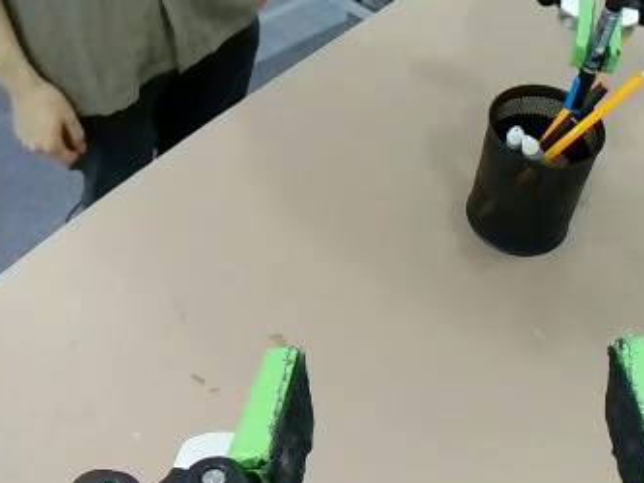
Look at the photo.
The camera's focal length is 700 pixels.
Question: Say which is more distant from the camera: pixel [385, 209] or pixel [144, 429].
[a] pixel [144, 429]
[b] pixel [385, 209]
Answer: [b] pixel [385, 209]

Question: Say which is more distant from the camera: pixel [12, 72] or pixel [447, 126].
[a] pixel [447, 126]
[b] pixel [12, 72]
Answer: [b] pixel [12, 72]

Question: Say which is more distant from the camera: pixel [323, 340] or pixel [184, 68].
[a] pixel [184, 68]
[b] pixel [323, 340]
Answer: [a] pixel [184, 68]

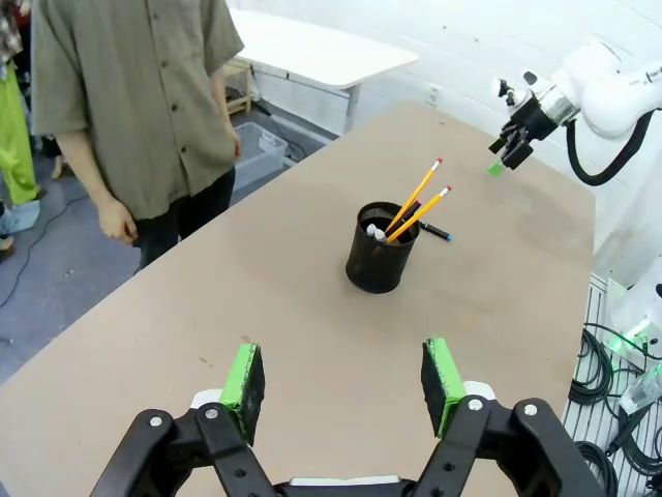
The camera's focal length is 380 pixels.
Question: Say which is more distant from the camera: pixel [219, 165] or pixel [340, 438].
[a] pixel [219, 165]
[b] pixel [340, 438]
Answer: [a] pixel [219, 165]

Question: Say which is more distant from the camera: pixel [70, 221] or pixel [642, 184].
[a] pixel [642, 184]
[b] pixel [70, 221]
Answer: [b] pixel [70, 221]

Question: Say which is more distant from the camera: pixel [408, 22] or pixel [351, 120].
[a] pixel [351, 120]
[b] pixel [408, 22]
Answer: [b] pixel [408, 22]

